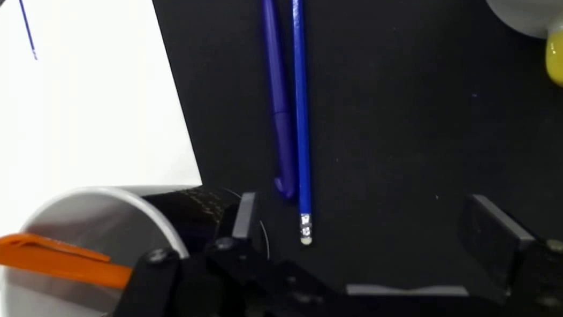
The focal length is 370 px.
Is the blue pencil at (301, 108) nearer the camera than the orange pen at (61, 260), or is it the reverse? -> The orange pen
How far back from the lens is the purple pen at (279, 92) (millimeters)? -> 228 mm
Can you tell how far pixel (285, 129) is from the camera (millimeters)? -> 226 mm
